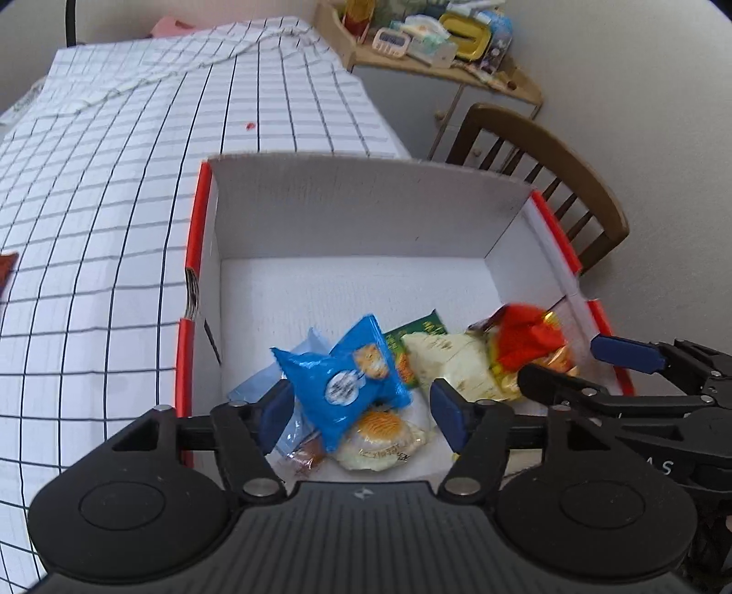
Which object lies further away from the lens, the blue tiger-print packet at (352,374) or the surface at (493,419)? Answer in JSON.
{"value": "blue tiger-print packet at (352,374)"}

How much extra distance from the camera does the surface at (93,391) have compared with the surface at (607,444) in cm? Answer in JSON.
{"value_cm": 13.4}

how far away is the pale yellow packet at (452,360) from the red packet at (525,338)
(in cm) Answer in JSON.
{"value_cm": 5.2}

